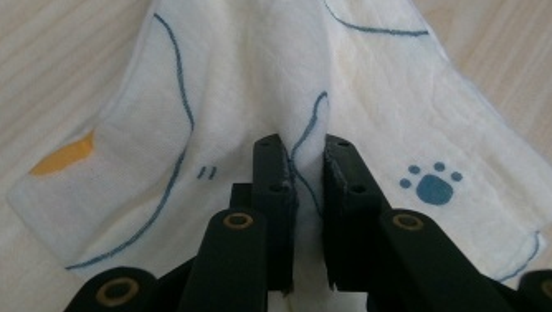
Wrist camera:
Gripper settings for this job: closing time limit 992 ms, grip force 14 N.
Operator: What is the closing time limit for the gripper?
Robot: The closing time limit is 992 ms.
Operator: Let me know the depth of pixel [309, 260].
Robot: 8 cm
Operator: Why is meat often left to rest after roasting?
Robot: Resting lets the juices settle back through the meat, so less runs out when it is carved.
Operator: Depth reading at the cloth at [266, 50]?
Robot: 8 cm
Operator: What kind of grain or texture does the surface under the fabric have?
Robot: The surface has a pale, wood-like grain.
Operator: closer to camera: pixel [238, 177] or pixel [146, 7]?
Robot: pixel [238, 177]
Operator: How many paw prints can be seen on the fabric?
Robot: There is one paw print on the fabric.
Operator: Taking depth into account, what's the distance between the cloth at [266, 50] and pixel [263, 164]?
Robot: 3 cm
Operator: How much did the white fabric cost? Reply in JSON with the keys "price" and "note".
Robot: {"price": null, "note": "The photo can't show what the fabric cost."}
